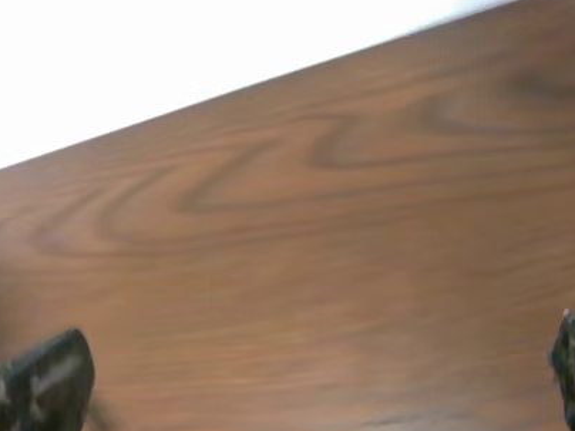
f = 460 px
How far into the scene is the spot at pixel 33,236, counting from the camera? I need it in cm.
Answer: 53.1 cm, roughly.
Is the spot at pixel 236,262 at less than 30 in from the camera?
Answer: yes
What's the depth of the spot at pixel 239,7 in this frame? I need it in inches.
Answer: It's roughly 14.2 in from the lens.
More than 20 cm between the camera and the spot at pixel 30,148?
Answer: yes
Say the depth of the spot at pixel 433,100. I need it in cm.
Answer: Somewhere near 36.4 cm.
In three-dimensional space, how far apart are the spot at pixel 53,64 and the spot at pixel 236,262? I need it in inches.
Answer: About 9.4 in apart.
